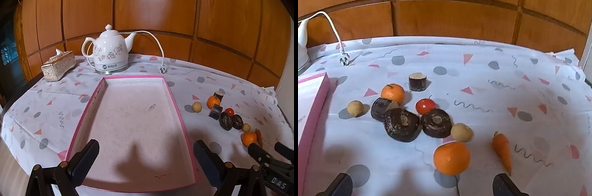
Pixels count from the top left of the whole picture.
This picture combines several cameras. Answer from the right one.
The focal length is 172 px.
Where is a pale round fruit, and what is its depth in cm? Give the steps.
Pixel: (461, 132)
Edge pixels: (451, 129), (472, 137)
Size in the image = √((472 - 451)² + (137 - 129)²) = 22 px
Physical size ≈ 3.0 cm
Depth = focal length × physical size / size in the image = 172 × 3.0 / 22 = 23.5 cm
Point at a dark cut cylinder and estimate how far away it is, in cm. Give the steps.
Pixel: (381, 108)
Edge pixels: (372, 117), (390, 100)
Size in the image = √((390 - 372)² + (117 - 100)²) = 25 px
Physical size ≈ 3.6 cm
Depth = focal length × physical size / size in the image = 172 × 3.6 / 25 = 24.8 cm
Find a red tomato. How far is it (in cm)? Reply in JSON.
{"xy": [425, 106], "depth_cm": 25.4}
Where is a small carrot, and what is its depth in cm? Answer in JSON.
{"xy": [502, 151], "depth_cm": 20.3}
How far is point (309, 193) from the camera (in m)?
0.161
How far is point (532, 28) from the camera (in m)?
0.424
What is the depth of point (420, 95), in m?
0.307
